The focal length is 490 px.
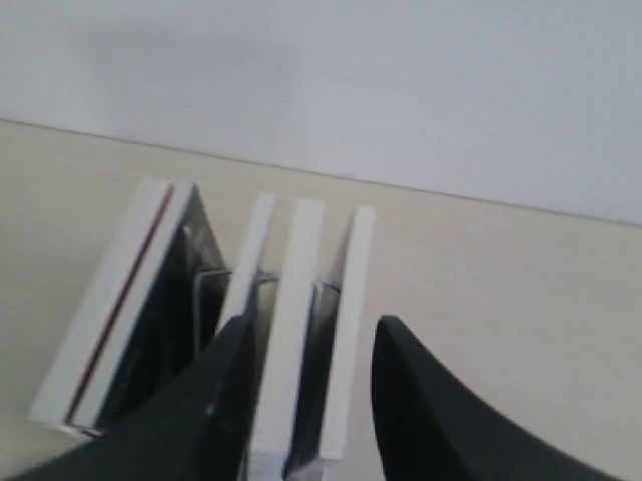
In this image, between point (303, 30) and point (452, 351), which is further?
point (452, 351)

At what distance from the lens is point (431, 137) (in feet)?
1.631

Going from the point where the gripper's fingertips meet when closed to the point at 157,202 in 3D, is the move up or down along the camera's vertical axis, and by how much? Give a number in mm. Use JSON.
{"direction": "up", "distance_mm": 42}

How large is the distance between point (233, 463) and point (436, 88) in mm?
404

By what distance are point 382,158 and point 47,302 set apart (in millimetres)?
365

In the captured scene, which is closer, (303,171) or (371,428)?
(371,428)

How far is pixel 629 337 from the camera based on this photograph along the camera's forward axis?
1.599ft

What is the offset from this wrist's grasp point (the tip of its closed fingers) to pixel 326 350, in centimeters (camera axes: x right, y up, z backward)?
(0.4, -4.0, -15.2)

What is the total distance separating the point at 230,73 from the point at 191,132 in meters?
0.114

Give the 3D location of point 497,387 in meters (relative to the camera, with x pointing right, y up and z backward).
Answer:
(0.162, -0.154, -0.455)

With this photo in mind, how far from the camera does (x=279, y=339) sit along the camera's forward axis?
0.251 m

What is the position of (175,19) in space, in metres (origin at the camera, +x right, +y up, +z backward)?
(-0.125, 0.174, -0.433)

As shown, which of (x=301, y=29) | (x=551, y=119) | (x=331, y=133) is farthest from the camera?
(x=331, y=133)

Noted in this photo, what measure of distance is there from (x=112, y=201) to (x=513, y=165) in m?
0.429

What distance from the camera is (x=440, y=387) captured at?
86 millimetres

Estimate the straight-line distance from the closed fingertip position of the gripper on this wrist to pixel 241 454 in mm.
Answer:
28

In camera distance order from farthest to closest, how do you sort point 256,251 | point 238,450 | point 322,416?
point 256,251 → point 322,416 → point 238,450

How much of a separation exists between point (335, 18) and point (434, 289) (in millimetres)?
276

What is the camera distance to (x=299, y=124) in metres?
0.517

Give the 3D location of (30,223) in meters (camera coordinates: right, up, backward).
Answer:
(-0.305, -0.005, -0.527)

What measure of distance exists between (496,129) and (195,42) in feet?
0.955

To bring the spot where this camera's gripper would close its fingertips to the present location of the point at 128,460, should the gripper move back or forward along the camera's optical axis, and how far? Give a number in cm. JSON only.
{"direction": "back", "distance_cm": 5.9}

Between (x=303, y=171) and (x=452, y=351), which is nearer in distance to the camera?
(x=452, y=351)

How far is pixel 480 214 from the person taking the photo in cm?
55.6

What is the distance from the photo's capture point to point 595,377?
0.465 metres

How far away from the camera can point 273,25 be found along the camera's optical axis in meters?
0.418

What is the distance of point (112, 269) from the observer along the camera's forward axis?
0.274 meters
